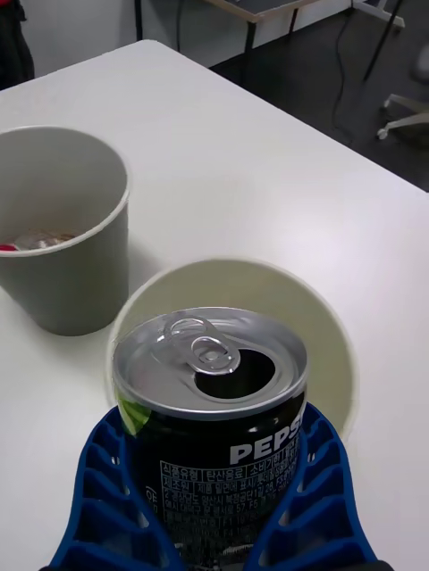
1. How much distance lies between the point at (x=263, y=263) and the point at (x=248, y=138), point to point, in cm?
60.3 centimeters.
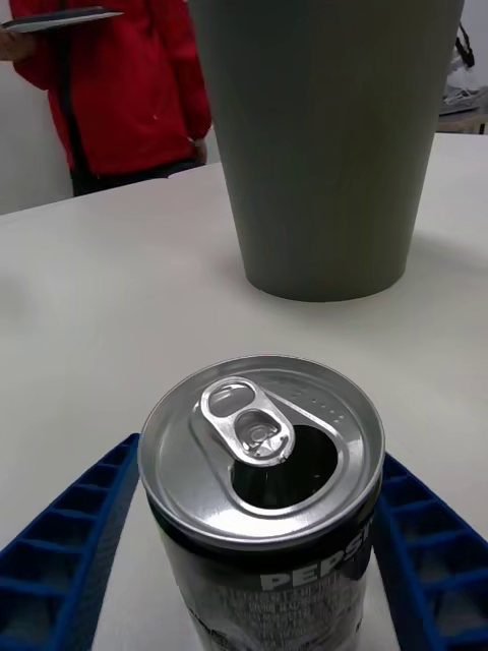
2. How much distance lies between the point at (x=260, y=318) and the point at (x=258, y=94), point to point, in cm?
16.2 centimeters.
